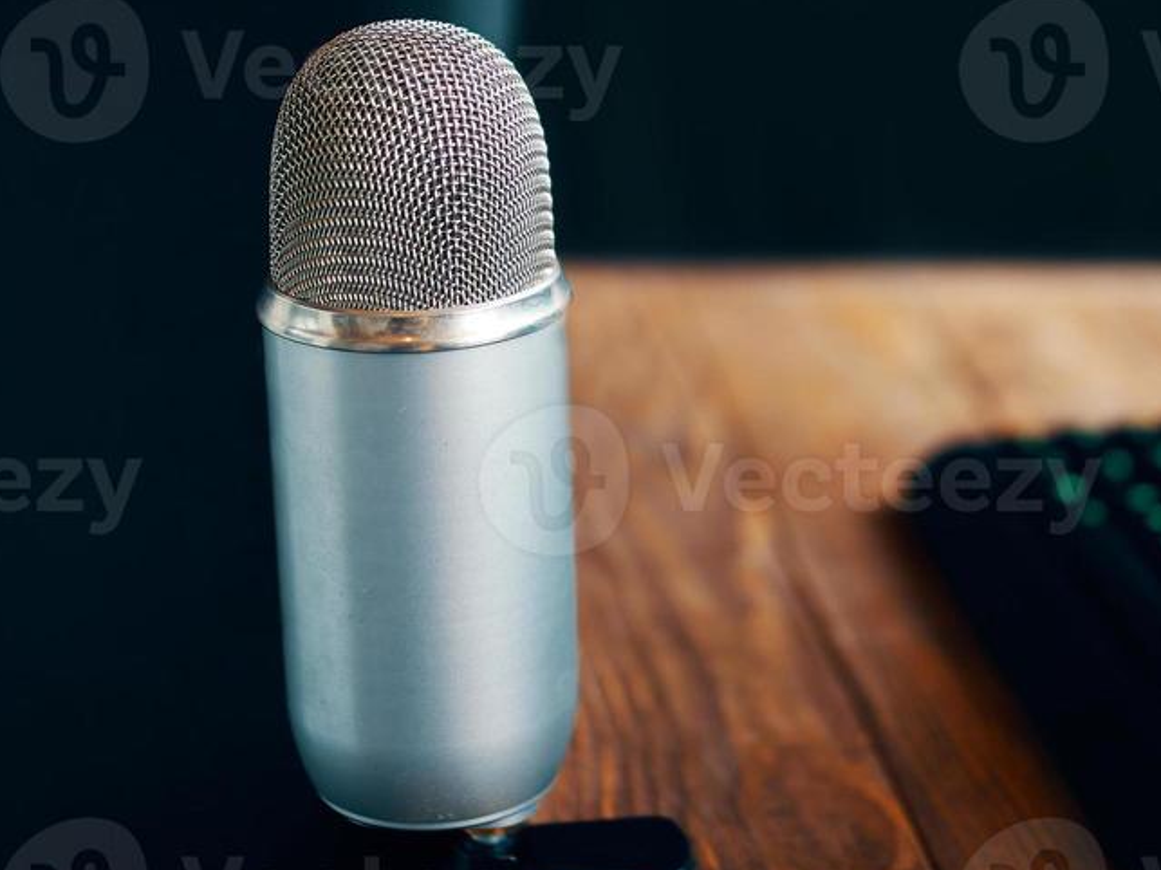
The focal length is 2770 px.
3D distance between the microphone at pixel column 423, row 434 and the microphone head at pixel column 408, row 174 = 58 mm.
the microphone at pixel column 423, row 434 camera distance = 613 mm.
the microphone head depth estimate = 618 mm.
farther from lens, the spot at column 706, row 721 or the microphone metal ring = The spot at column 706, row 721.
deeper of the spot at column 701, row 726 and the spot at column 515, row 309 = The spot at column 701, row 726.
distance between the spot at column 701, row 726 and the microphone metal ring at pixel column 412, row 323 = 239 mm.
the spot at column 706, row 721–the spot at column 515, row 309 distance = 228 mm.
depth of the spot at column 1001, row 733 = 791 mm.
